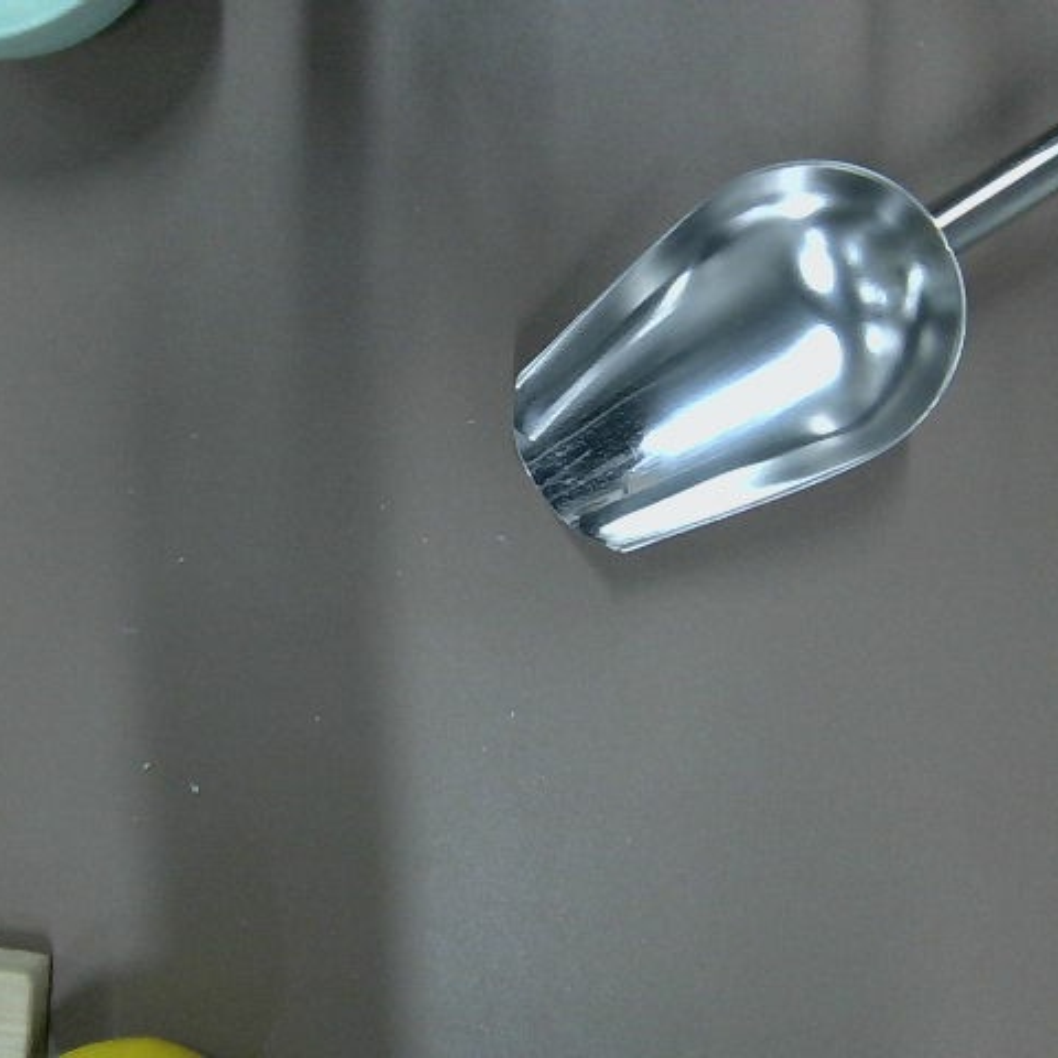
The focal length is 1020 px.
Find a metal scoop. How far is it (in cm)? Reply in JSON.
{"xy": [779, 340], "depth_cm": 33.4}
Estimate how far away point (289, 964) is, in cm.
37.2
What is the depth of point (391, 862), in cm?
36.9
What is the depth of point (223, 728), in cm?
36.9
